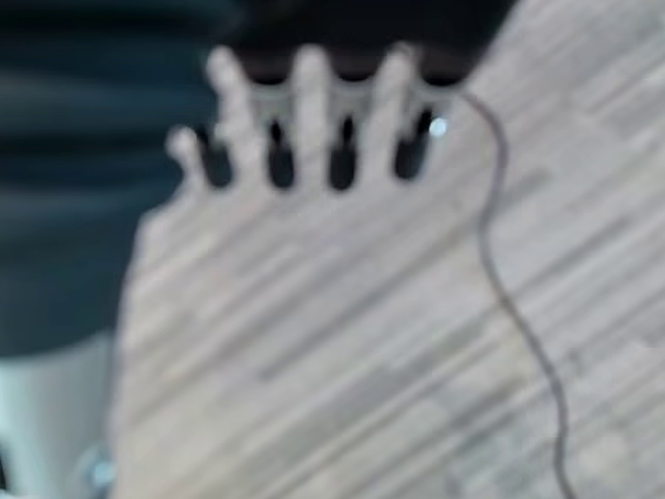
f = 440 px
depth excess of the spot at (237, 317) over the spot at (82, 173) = 607 mm
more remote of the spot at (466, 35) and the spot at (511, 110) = The spot at (511, 110)
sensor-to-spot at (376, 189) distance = 678 mm
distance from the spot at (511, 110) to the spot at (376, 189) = 228 mm
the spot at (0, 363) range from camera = 86 mm
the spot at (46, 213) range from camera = 71 mm
